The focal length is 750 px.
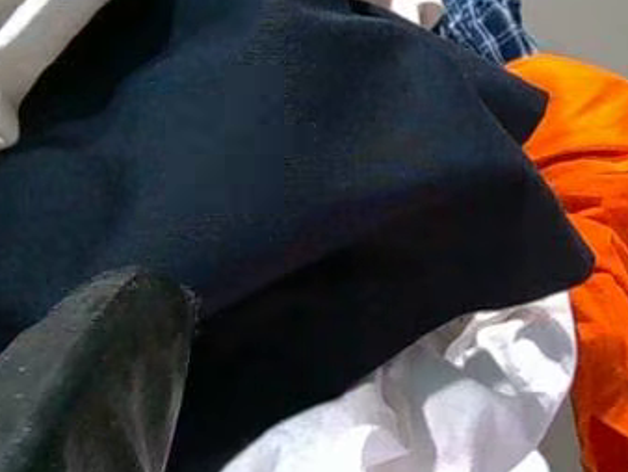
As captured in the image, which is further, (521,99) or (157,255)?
(521,99)

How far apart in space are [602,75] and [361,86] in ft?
0.622

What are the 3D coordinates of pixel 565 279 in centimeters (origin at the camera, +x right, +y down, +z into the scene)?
(7.8, 1.3, 22.7)

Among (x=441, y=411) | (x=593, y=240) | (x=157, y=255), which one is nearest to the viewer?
(x=157, y=255)

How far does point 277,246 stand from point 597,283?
0.485ft

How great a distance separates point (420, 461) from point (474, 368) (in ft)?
0.124

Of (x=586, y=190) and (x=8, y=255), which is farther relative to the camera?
(x=586, y=190)

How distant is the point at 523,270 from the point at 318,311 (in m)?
0.062

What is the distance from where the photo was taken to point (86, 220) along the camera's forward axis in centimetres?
19.1

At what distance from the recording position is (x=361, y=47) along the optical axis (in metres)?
0.194

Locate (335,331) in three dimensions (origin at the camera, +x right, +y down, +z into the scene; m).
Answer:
(0.007, 0.028, 0.218)

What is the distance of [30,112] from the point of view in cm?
21.2

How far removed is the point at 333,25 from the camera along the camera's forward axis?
0.194 metres

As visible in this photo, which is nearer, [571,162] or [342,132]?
[342,132]

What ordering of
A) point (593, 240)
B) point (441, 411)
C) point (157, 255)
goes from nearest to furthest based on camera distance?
point (157, 255), point (441, 411), point (593, 240)

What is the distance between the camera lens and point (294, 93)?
0.627ft

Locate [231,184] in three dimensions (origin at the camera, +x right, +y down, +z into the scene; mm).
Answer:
(-19, -12, 184)

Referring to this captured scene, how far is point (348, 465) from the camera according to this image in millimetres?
208

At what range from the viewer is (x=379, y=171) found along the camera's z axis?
7.43 inches

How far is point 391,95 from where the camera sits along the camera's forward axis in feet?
0.638

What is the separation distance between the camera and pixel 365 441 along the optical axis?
0.694 ft

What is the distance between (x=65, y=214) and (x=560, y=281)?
0.142 meters

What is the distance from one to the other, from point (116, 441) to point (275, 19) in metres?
0.138
